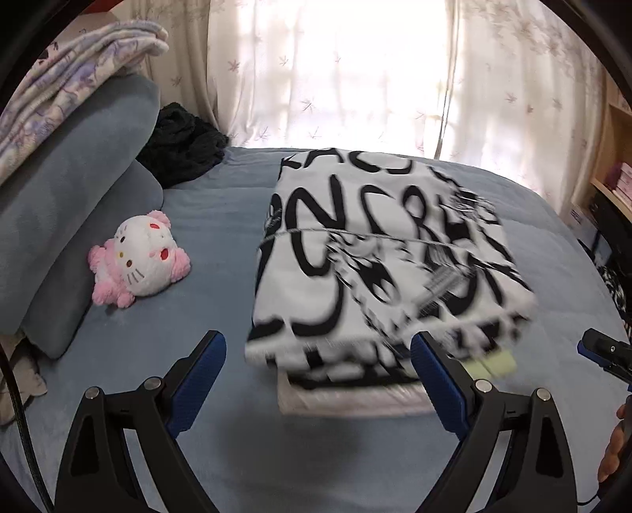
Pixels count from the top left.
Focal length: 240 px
Give me the depth of the spot at x=203, y=209. Measure in mm.
590
Please compare the spot at x=337, y=425 and the spot at x=120, y=270 and say which is nearer to the camera.
spot at x=337, y=425
Estimate the distance between the camera and the spot at x=411, y=201. Measure in mm.
272
depth from camera for the spot at x=139, y=348
Measure in mm.
310
Work out how far the spot at x=365, y=64 is from the camera's viewpoint. Measure in mm.
689
Measure how far the spot at x=365, y=64 and the spot at x=139, y=348 are from each other. Measure in mm.
1114
